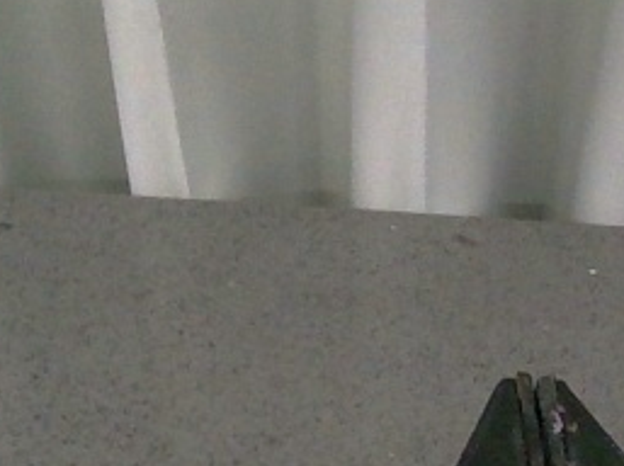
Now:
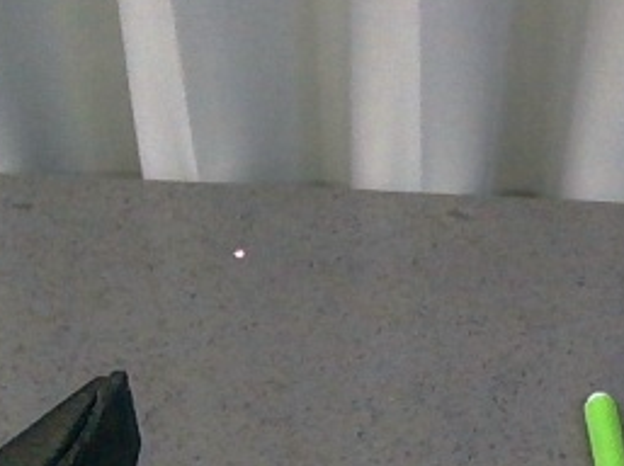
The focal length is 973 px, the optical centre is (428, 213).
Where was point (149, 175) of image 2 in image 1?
[137, 191]
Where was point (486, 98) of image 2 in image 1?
[496, 116]
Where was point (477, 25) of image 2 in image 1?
[487, 41]
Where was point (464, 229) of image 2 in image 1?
[470, 255]
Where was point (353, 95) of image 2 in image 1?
[354, 112]
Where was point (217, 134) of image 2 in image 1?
[209, 150]
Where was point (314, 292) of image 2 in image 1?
[310, 328]
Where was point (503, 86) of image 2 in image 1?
[514, 103]
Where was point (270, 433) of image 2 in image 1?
out of view
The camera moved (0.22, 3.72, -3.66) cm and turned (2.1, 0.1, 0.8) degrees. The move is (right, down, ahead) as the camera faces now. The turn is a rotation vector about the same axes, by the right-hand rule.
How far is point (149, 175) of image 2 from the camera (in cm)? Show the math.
In image 1: (137, 191)
Lens distortion: small
Corrected for the turn = (137, 191) rotated by (-2.1, -0.1, -0.8) degrees = (135, 231)
Disparity in y = 231 − 175 = 56 px
Pixels from centre = 231 − 213 = 18 px
Depth = (focal length × move down − pixels from centre × move ahead) ÷ disparity = (973 × 3.72 − 18 × (-3.66)) ÷ 56 = (3619.56 − (-65.88)) ÷ 56 = 3685.44 ÷ 56 = 65.8 cm
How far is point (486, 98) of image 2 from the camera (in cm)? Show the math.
In image 1: (496, 116)
Lens distortion: small
Corrected for the turn = (496, 116) rotated by (-2.1, -0.1, -0.8) degrees = (493, 151)
Disparity in y = 151 − 98 = 53 px
Pixels from centre = 151 − 213 = -62 px
Depth = (focal length × move down − pixels from centre × move ahead) ÷ disparity = (973 × 3.72 − (-62) × (-3.66)) ÷ 53 = (3619.56 − 226.92) ÷ 53 = 3392.64 ÷ 53 = 64.0 cm
